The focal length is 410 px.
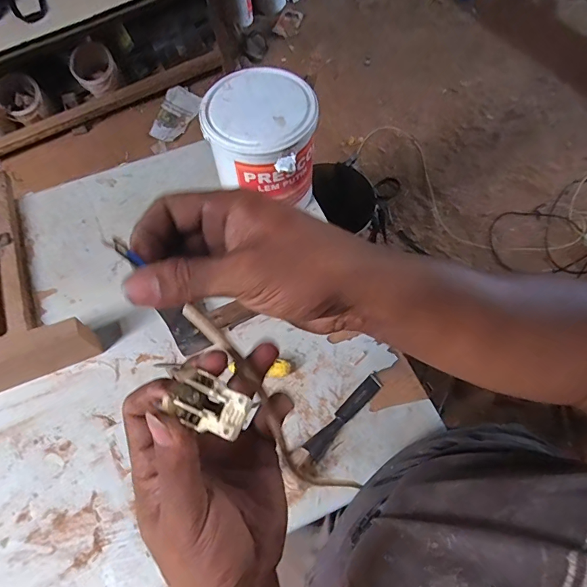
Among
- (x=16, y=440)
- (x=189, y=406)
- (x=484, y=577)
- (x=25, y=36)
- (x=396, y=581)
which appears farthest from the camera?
(x=25, y=36)

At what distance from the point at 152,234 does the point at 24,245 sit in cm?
65.6

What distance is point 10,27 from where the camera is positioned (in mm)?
1446

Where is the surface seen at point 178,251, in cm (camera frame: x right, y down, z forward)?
(-7.0, -2.6, 25.1)

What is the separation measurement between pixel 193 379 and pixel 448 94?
2.043 m

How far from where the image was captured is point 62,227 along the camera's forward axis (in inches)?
30.32

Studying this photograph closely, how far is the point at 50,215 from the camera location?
0.774m

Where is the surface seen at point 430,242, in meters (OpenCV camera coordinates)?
(0.512, -0.190, 1.543)

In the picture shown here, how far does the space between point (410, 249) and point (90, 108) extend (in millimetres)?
1511

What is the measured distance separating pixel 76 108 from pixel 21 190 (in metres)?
0.434

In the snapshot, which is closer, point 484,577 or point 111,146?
point 484,577

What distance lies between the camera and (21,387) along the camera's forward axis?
643 millimetres

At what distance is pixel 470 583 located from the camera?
24.5 centimetres

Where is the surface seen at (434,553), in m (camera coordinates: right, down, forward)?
(0.097, 0.179, 0.285)

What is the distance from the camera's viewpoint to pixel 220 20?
1743 millimetres

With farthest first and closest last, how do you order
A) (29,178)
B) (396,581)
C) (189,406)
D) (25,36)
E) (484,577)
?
1. (29,178)
2. (25,36)
3. (396,581)
4. (484,577)
5. (189,406)

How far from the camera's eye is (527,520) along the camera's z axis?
24.0 centimetres

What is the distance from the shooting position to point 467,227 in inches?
59.13

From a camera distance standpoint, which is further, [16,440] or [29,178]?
[29,178]

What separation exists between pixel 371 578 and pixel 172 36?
2.051 meters

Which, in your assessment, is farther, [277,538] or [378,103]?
[378,103]

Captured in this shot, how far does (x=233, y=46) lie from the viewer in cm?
186.3

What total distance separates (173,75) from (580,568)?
2.137 metres
